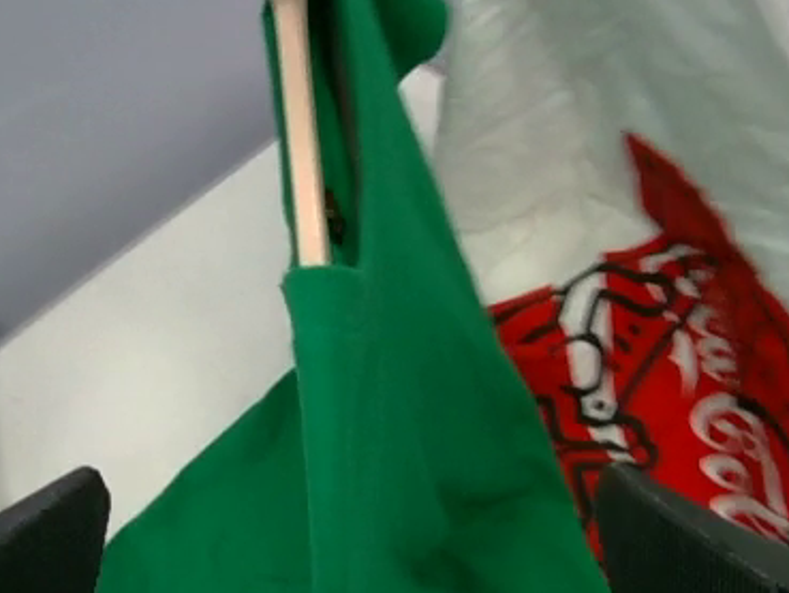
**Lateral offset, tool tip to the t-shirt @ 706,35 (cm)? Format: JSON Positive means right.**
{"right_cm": 14.8}

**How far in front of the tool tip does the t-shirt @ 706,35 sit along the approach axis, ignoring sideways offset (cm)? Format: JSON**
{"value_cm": 25.1}

